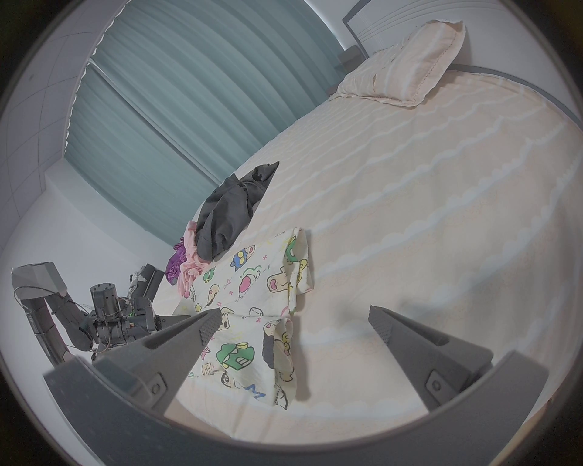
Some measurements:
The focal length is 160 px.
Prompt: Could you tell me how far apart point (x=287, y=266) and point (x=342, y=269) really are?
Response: The distance is about 2.8 inches.

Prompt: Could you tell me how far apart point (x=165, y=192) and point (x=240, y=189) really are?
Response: The distance is about 76.7 inches.

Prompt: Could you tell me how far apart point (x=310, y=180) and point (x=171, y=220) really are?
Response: The distance is about 92.8 inches.

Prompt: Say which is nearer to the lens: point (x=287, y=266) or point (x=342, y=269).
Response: Point (x=342, y=269).

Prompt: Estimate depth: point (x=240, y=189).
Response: Depth: 15.7 inches.

